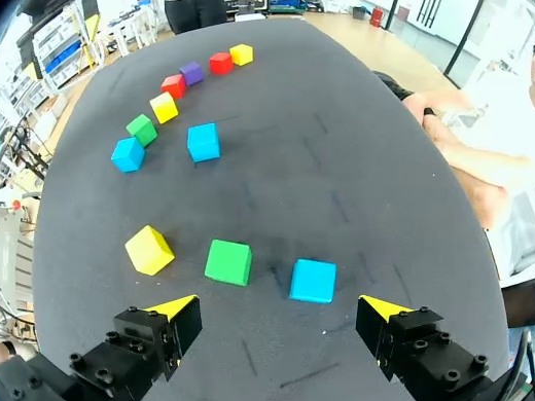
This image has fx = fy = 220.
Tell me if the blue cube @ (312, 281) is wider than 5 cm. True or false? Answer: false
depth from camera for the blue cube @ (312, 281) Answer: The blue cube @ (312, 281) has a depth from the camera of 0.158 m.
